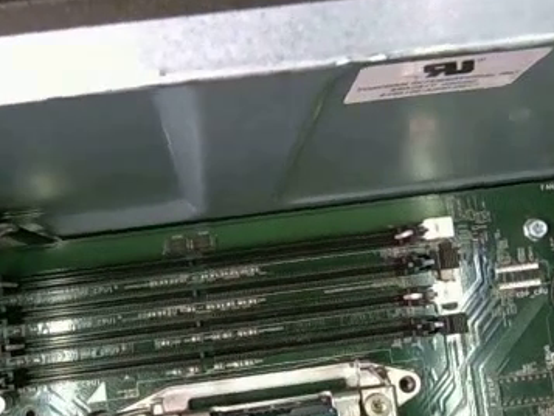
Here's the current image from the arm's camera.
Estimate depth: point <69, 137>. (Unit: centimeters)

12.1 centimeters.

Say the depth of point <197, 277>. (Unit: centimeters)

20.3 centimeters.

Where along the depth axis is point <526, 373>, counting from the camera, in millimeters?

210 millimeters.

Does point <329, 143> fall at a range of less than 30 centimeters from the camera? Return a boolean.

True

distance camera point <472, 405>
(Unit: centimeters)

20.6 centimeters.

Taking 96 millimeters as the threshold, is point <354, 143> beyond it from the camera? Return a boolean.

True

